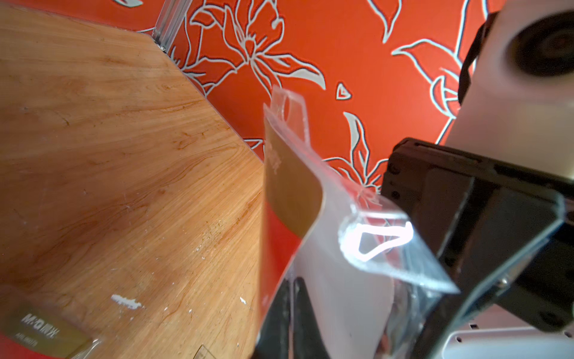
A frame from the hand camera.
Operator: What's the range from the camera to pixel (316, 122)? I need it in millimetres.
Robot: Around 542 millimetres.
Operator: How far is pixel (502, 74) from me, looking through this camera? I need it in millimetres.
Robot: Around 69 millimetres.
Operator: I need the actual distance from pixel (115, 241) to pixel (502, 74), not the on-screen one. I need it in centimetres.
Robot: Around 33.0 centimetres.
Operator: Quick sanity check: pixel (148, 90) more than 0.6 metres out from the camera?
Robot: No.
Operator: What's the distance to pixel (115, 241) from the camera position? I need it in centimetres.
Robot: Around 22.7 centimetres.
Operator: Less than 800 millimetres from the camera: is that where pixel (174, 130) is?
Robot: Yes.
